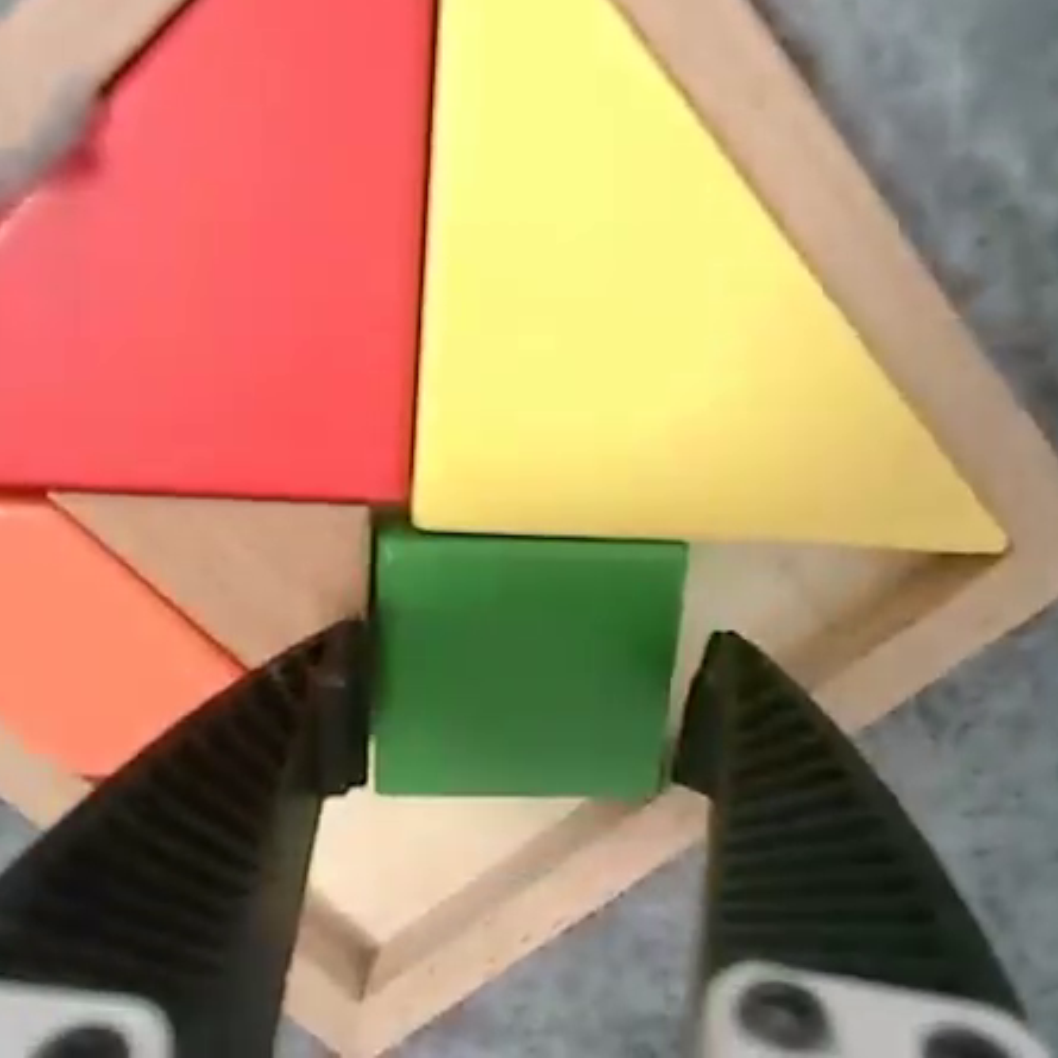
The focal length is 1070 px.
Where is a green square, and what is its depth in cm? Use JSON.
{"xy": [526, 662], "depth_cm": 12.6}
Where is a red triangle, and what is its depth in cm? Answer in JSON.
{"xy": [196, 248], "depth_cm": 10.9}
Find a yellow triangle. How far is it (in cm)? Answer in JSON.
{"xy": [633, 322], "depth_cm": 11.3}
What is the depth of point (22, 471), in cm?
11.7
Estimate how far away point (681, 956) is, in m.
0.156
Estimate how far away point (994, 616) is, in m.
0.129
